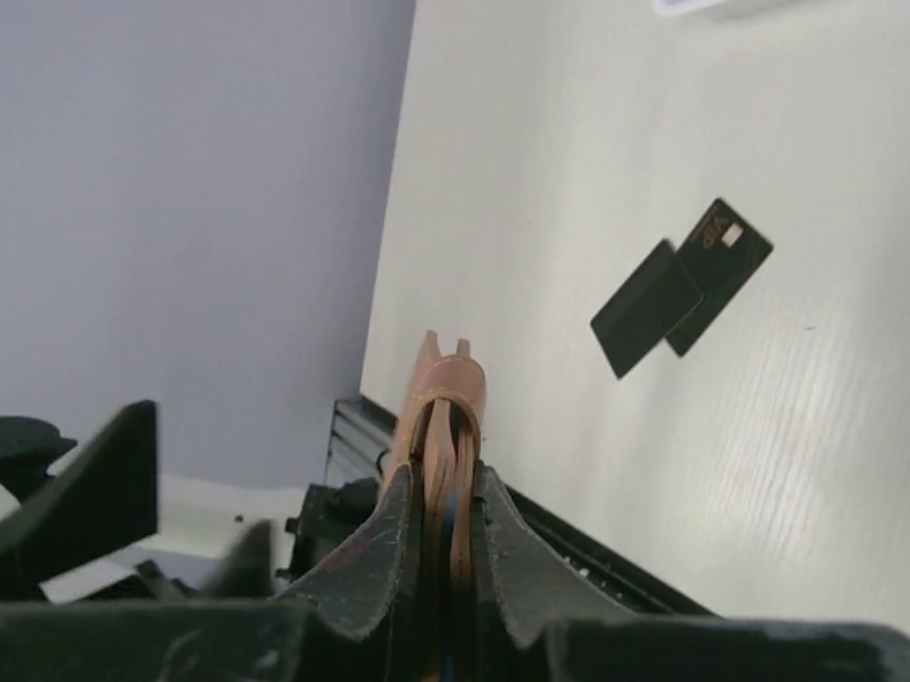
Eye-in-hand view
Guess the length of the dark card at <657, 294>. ~7.9 cm
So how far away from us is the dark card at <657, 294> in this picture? ~41.0 cm
